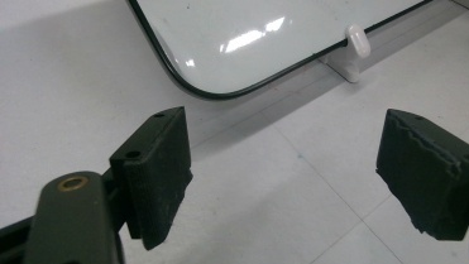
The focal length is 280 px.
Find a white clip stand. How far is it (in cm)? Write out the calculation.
Pixel: (341, 60)
Edge pixels: (337, 73), (366, 36)
Size in pixels = sqrt((366 - 337)^2 + (73 - 36)^2) = 47 px
Actual size ≈ 3.1 cm
Distance from the camera = focal length * actual size / size in pixels = 280 * 3.1 / 47 = 18.5 cm
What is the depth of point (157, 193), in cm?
7.6
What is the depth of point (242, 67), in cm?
15.0
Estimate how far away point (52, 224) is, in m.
0.059
